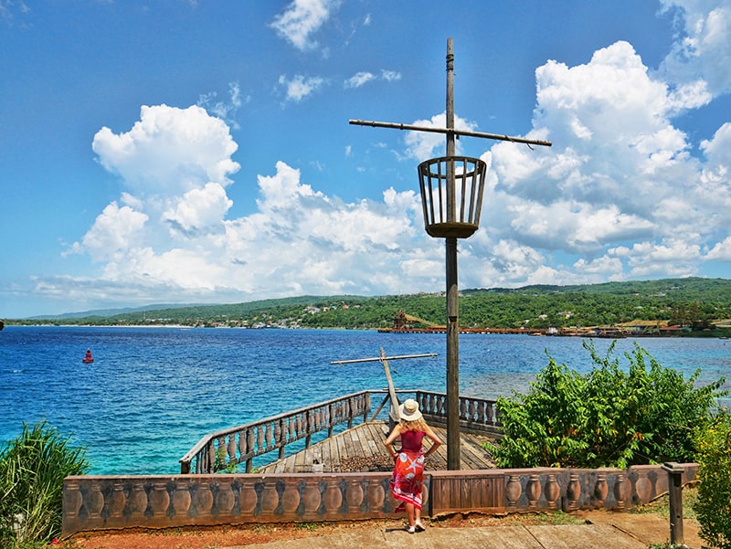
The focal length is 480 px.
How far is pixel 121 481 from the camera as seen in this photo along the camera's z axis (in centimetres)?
601

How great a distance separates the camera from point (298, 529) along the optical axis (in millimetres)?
6102

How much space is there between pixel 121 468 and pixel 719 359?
81.0 meters

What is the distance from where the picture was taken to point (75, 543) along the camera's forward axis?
569 cm

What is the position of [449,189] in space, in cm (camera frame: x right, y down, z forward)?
(131, -133, 746)

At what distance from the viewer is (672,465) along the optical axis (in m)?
5.03

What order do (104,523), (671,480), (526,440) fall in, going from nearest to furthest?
(671,480) < (104,523) < (526,440)

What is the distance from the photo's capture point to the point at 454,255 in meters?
7.83

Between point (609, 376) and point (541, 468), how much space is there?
2.86 meters

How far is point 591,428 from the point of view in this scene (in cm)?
769

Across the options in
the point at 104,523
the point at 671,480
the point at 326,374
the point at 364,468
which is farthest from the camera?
the point at 326,374

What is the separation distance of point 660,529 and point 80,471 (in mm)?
7819

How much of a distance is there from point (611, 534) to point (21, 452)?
300 inches

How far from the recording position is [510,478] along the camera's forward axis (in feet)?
21.5

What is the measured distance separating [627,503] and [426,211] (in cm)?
510

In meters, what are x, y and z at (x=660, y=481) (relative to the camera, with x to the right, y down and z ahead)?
(4.27, 3.00, 6.92)

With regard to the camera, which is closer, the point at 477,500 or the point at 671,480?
the point at 671,480

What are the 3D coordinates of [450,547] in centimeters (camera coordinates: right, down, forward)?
(96, 308, 538)

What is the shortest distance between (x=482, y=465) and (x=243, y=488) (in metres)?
6.92

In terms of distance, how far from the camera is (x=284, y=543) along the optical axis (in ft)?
18.0

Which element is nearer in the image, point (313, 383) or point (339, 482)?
point (339, 482)

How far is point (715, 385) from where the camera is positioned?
789cm
